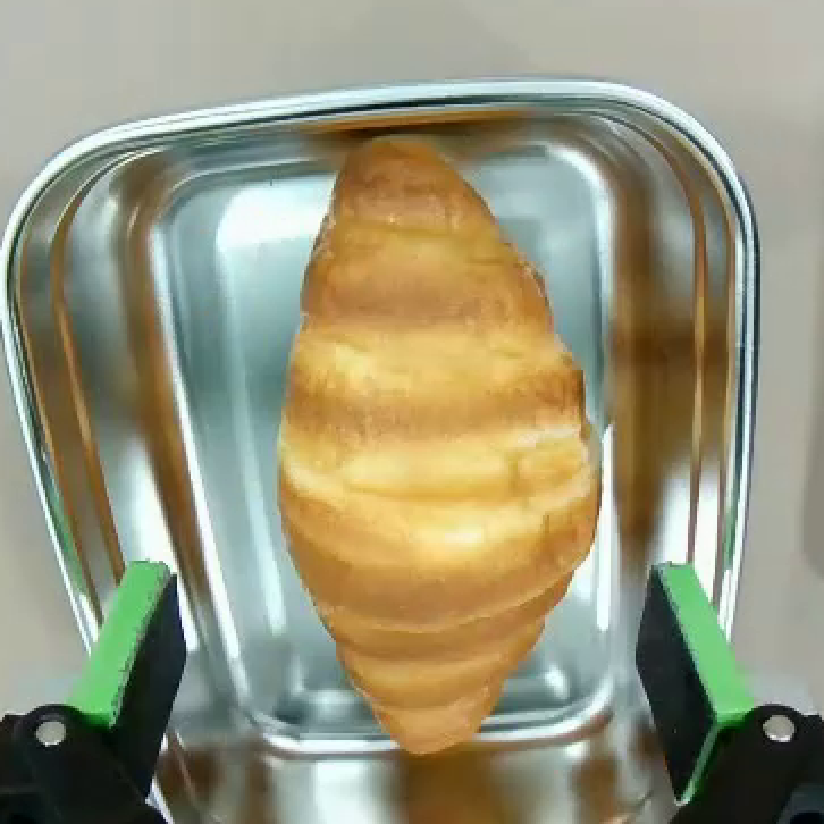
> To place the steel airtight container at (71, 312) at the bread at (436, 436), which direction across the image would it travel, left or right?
Right
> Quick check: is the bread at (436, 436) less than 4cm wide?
No
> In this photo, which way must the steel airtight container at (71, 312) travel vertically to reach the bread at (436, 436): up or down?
Down
